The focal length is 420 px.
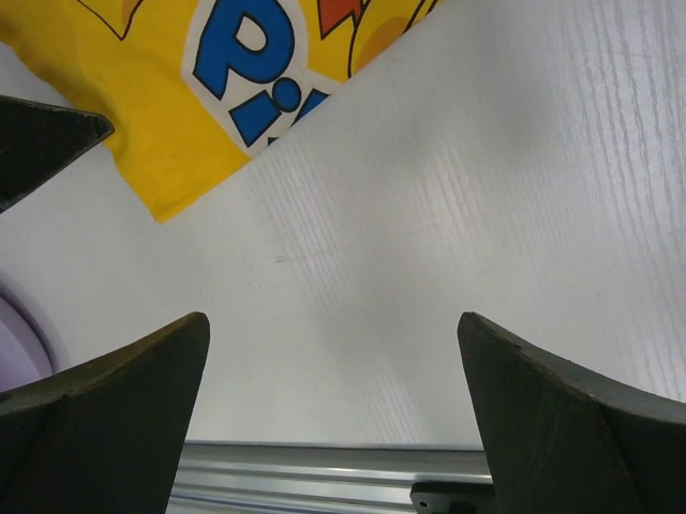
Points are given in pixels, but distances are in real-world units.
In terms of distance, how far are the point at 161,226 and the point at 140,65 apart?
0.11 m

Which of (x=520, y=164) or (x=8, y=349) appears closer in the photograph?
(x=520, y=164)

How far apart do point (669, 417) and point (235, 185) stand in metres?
0.25

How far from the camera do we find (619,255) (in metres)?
0.21

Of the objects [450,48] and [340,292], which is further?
[340,292]

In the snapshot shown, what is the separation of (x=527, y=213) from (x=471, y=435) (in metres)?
0.17

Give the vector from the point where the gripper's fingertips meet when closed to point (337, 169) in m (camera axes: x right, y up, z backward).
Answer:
(0.000, 0.072, -0.093)

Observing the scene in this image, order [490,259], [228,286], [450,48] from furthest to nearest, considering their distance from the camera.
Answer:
[228,286], [490,259], [450,48]

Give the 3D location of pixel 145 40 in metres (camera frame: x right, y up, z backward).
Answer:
(-0.116, 0.129, -0.243)

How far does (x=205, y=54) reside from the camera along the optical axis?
0.23 m

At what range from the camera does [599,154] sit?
19.3 centimetres

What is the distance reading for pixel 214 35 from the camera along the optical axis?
229 millimetres

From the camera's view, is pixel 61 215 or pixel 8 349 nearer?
pixel 61 215

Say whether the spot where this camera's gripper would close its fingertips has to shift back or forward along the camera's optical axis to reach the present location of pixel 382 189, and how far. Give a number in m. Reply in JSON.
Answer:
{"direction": "forward", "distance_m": 0.089}

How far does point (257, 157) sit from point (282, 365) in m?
0.17

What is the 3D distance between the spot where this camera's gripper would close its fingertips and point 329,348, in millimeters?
167

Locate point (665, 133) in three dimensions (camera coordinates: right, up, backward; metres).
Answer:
(0.140, 0.055, -0.180)

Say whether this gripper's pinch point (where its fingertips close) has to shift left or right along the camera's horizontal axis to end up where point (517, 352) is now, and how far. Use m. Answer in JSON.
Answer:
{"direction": "right", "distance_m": 0.047}

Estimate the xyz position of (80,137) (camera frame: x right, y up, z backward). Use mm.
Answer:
(-162, 76, -257)

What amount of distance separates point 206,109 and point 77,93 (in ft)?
0.33

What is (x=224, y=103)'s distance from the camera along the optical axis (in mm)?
246

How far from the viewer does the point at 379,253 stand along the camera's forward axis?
0.847ft

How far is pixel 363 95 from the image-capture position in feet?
0.71

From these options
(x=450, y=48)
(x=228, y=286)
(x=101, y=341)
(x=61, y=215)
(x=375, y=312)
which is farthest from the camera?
(x=101, y=341)

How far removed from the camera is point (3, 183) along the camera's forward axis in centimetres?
23.0

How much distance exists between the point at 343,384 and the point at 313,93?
210mm

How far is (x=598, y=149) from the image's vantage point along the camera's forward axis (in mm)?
192
